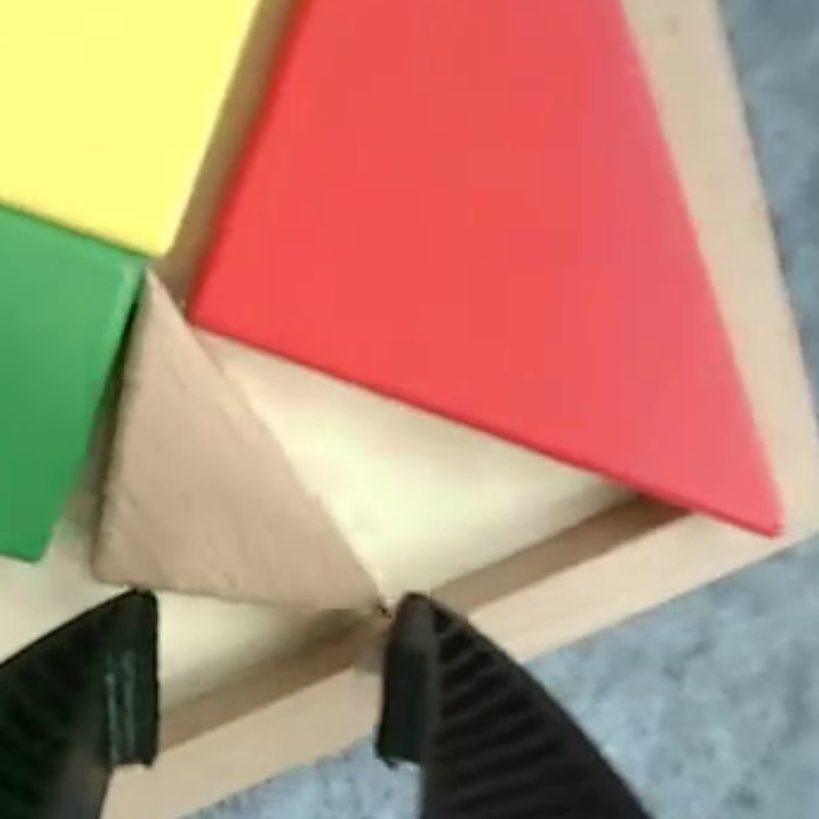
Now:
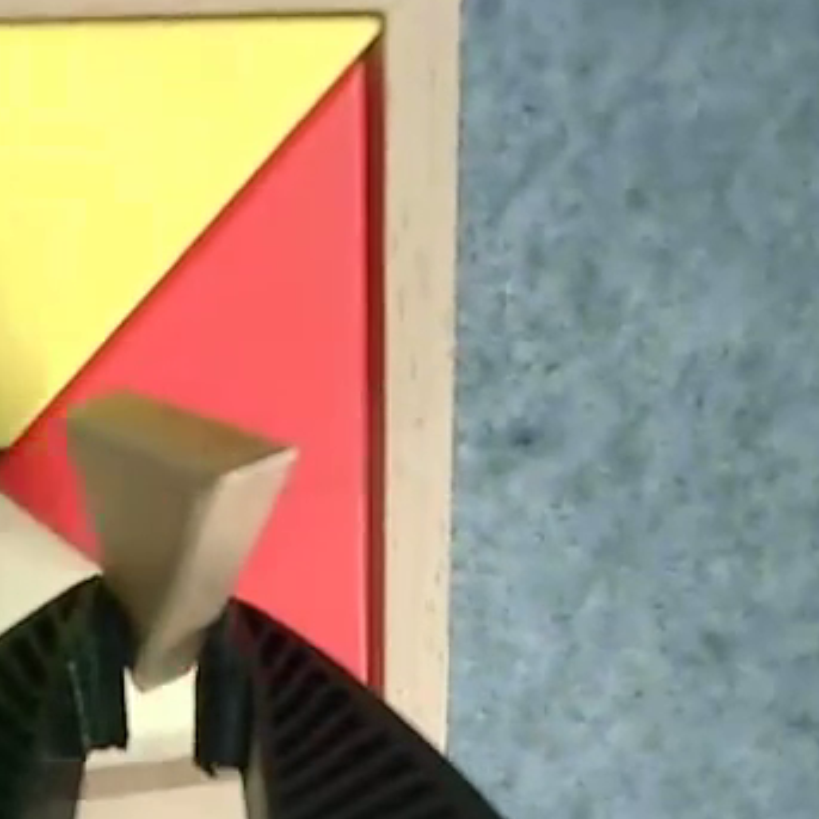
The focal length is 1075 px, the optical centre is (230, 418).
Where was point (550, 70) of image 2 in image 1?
out of view
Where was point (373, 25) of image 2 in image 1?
out of view
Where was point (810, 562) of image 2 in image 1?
out of view
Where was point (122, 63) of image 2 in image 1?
out of view
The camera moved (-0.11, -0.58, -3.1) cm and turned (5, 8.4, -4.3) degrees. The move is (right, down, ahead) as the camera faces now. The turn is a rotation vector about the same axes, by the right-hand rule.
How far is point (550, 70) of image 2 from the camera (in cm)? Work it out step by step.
In image 1: out of view, so can't triangulate
Depth: about 14.0 cm
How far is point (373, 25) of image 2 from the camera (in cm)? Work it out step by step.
In image 1: out of view, so can't triangulate
Depth: about 12.7 cm
